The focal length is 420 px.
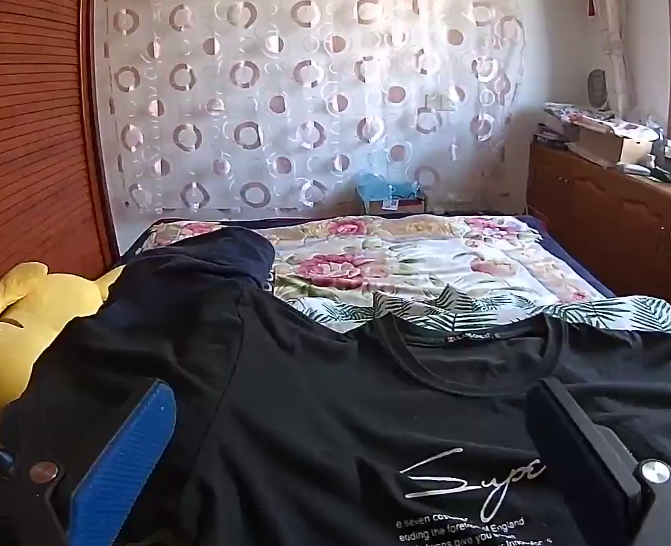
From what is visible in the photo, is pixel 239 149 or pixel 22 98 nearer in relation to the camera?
pixel 22 98

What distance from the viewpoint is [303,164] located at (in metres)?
2.057

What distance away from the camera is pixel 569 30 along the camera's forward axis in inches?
70.41

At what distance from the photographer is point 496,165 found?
2079 millimetres

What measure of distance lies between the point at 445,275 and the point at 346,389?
0.843 meters

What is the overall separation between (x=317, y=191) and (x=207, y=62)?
0.867 meters

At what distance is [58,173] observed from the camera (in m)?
0.918

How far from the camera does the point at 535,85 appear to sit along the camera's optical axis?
1918 mm

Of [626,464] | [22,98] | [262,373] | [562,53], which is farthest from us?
[562,53]

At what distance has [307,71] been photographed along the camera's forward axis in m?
1.875

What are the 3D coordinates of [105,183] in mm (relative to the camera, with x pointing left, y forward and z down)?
(741, 1187, -285)

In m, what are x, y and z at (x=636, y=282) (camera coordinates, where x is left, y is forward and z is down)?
(-1.203, 1.372, 0.041)

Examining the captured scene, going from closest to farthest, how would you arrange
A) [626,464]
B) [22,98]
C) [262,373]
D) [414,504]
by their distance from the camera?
[626,464], [414,504], [262,373], [22,98]

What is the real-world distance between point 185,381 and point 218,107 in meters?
1.939

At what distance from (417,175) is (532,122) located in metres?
0.722

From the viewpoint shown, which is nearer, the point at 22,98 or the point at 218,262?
the point at 218,262

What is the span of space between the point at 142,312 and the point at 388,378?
8.69 inches

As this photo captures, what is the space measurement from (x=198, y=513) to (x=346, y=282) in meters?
0.924

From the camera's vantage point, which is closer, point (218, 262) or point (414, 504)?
point (414, 504)

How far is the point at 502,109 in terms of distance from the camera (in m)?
1.962

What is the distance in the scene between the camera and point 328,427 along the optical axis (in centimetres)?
29.6

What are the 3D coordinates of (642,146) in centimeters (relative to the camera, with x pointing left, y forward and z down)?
(-133.5, 141.8, -55.2)

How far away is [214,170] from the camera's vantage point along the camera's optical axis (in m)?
2.035
